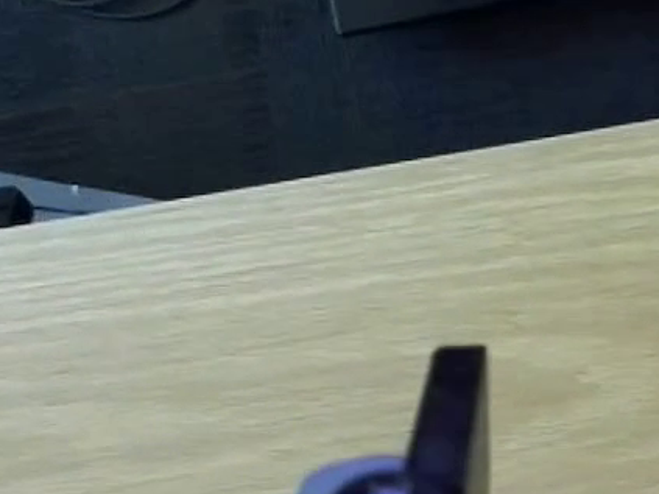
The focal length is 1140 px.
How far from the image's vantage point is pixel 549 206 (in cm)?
41.2

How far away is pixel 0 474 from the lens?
465mm

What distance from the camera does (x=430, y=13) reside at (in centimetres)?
116.3

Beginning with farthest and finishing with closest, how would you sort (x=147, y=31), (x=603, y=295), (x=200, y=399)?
(x=147, y=31), (x=200, y=399), (x=603, y=295)

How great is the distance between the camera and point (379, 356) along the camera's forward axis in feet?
1.403

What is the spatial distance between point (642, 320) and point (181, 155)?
36.12 inches

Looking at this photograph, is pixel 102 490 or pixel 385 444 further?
pixel 102 490

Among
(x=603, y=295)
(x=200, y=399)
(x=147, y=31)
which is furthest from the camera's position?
(x=147, y=31)

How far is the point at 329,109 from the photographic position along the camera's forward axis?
1.231 meters

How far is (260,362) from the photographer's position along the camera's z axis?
0.440 m

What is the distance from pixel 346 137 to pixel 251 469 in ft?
2.662

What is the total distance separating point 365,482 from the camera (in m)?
0.117

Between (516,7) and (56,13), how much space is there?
49.0 cm

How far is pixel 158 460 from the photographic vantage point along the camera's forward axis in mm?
449

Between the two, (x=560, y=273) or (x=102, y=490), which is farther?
(x=102, y=490)

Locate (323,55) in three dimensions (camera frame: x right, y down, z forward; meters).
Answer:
(-0.004, -0.201, 1.233)

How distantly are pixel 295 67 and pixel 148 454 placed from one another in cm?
83.5

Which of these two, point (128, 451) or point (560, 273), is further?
point (128, 451)

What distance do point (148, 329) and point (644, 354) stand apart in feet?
0.603

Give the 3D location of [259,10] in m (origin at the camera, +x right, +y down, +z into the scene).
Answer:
(-0.069, -0.249, 1.254)

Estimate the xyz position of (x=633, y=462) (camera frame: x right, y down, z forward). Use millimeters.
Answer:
(109, 78, 402)

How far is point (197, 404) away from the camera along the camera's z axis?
44.6cm
